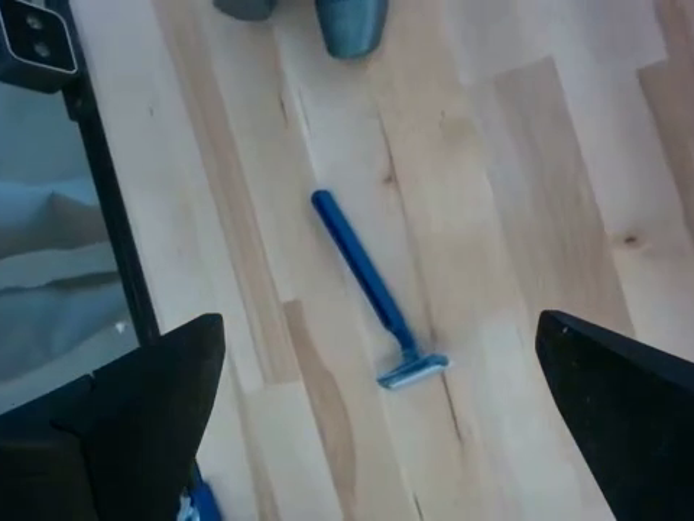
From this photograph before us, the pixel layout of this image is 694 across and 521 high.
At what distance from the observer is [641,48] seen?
0.208m

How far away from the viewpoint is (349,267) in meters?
0.260

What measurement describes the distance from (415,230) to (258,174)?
102 mm

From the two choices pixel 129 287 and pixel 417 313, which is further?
pixel 129 287

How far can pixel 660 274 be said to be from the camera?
21.4 cm

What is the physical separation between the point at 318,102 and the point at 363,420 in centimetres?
18.4

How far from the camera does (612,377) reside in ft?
0.270

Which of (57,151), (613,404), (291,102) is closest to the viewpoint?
(613,404)

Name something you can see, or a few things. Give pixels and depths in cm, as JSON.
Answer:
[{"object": "blue plastic razor", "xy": [376, 294], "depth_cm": 25.4}]

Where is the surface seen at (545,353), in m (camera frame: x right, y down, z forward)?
(0.045, 0.021, 0.105)

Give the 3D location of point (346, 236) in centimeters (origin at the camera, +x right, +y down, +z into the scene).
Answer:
(0.0, -1.3, 25.8)

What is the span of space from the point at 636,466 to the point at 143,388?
0.081 m

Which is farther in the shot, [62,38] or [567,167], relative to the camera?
[62,38]

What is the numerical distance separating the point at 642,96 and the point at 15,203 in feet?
2.906

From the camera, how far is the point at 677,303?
0.212 metres

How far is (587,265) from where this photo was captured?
0.735 feet

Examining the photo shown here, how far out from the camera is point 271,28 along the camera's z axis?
0.270 metres

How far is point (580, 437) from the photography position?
93 millimetres
